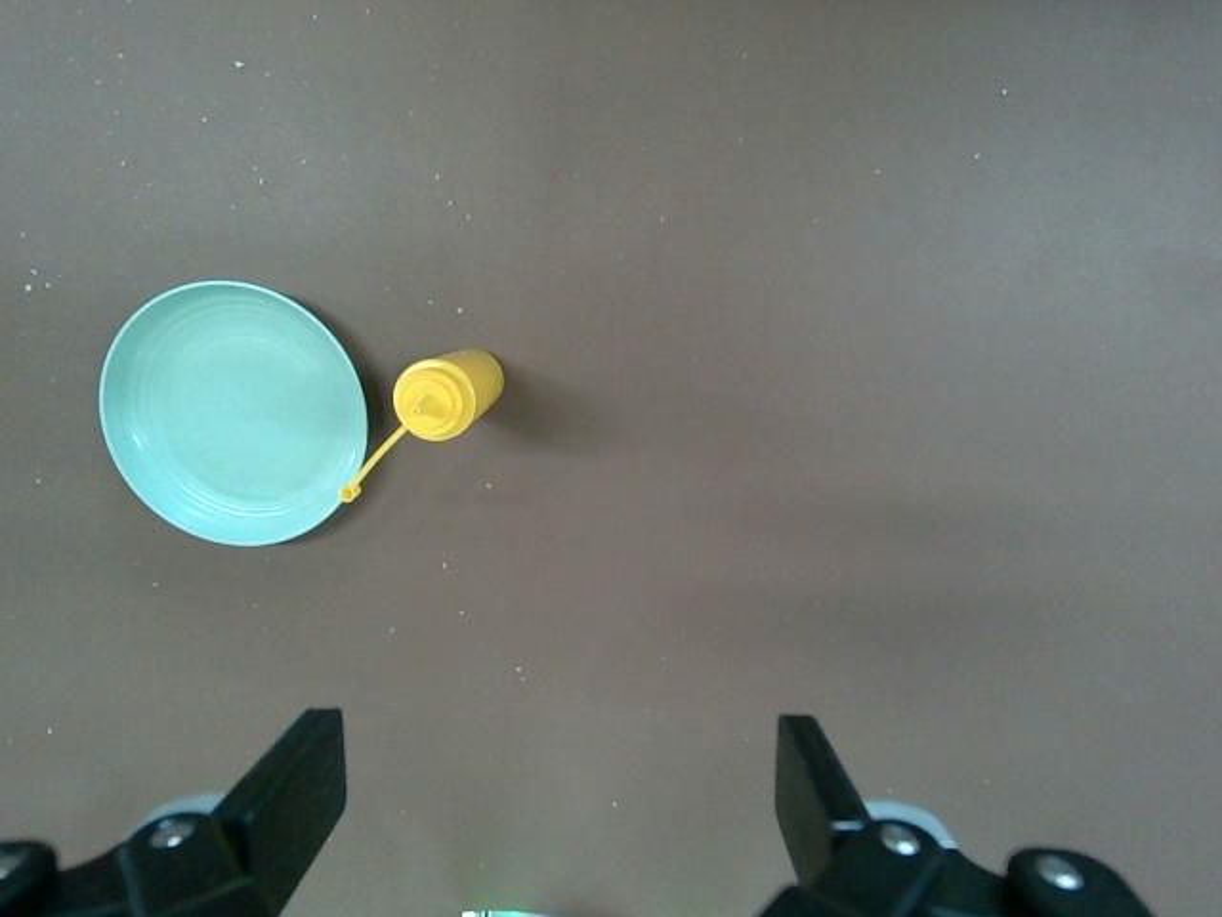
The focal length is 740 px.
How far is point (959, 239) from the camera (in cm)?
54.5
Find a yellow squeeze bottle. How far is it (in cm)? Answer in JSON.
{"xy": [449, 392], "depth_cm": 41.8}
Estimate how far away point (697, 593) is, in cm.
60.1
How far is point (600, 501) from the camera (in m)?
0.58
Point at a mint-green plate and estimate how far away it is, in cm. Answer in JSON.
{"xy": [231, 411], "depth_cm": 56.3}
